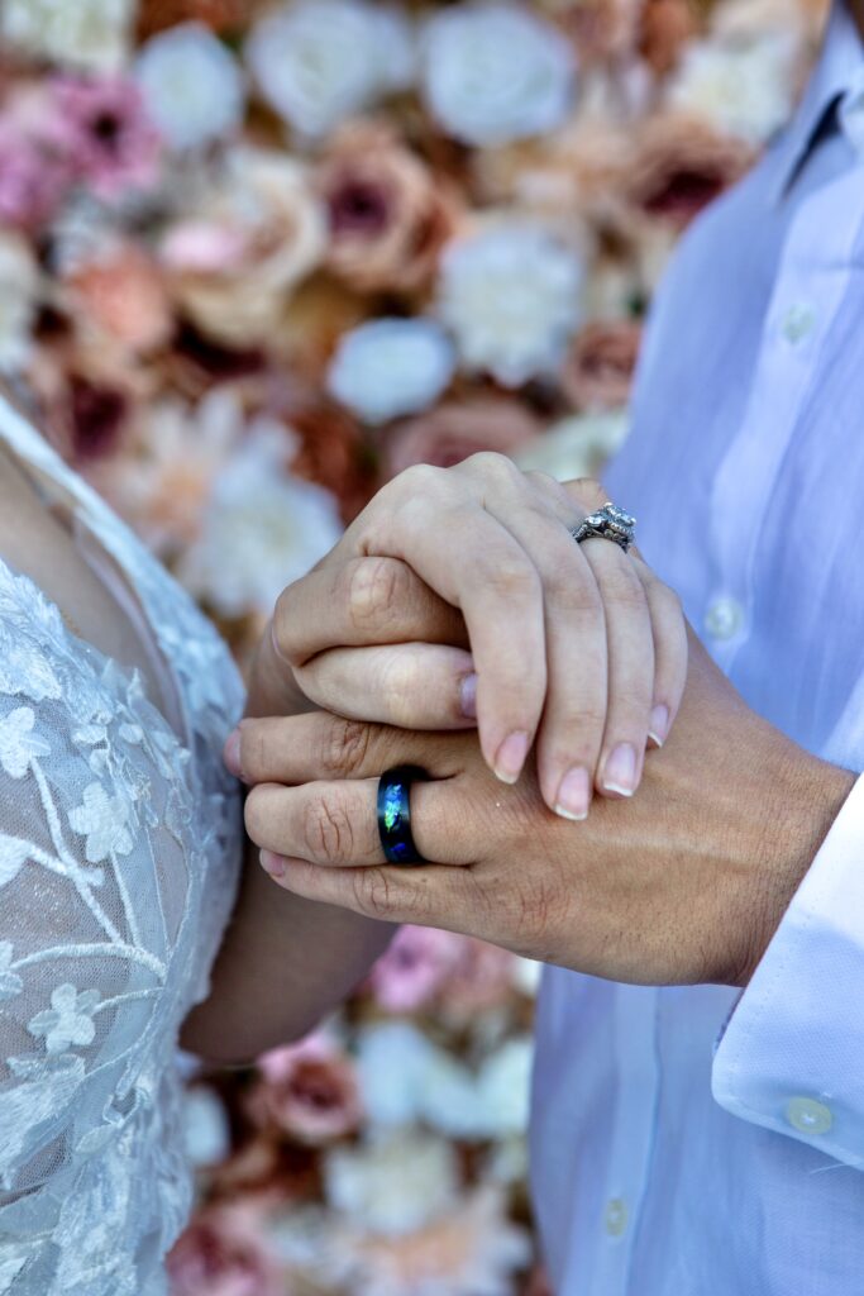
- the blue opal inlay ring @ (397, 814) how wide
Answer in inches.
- 0.3 inches.
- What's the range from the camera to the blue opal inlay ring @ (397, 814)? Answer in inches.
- 17.3 inches.
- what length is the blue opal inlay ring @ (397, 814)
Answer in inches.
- 0.9 inches.
